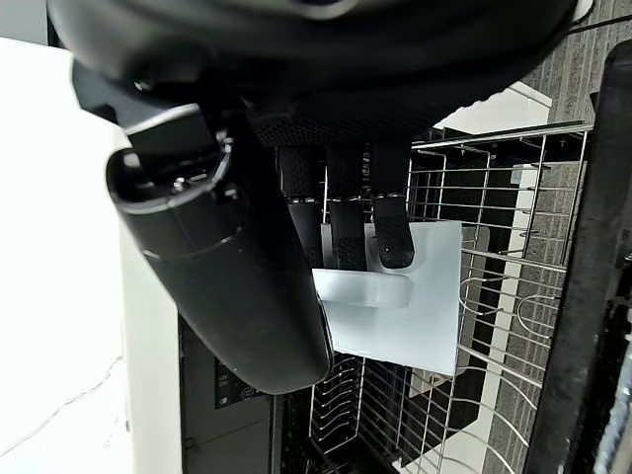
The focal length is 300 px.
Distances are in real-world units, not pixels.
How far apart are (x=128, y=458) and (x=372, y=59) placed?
1.146 feet

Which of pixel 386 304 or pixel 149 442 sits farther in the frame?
pixel 149 442

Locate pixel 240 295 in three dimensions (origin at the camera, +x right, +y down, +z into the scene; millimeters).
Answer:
(-16, 11, 64)

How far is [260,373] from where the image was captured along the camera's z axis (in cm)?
8.2

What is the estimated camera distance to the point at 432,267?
5.68 inches

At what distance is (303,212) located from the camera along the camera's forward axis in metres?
0.15

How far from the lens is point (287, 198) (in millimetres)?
148

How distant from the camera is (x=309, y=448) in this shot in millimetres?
455

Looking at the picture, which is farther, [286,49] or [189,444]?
[189,444]

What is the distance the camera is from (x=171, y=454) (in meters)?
0.28

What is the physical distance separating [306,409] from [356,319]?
1.196 feet

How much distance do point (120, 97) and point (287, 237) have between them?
39mm

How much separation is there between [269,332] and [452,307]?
0.336ft

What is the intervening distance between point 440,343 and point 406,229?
58mm

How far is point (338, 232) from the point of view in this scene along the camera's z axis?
149mm

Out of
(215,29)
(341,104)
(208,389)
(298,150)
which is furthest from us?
(208,389)

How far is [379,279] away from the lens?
134mm

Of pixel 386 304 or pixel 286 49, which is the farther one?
pixel 386 304

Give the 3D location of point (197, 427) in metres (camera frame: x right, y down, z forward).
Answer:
(-0.126, 0.195, 0.322)

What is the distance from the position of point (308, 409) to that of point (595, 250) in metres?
0.42

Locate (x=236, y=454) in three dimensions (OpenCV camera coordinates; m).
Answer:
(-0.095, 0.252, 0.360)

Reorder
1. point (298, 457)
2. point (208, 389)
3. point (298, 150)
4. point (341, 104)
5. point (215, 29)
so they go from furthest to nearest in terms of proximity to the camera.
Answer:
point (298, 457), point (208, 389), point (298, 150), point (341, 104), point (215, 29)

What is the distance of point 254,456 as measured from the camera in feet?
1.24
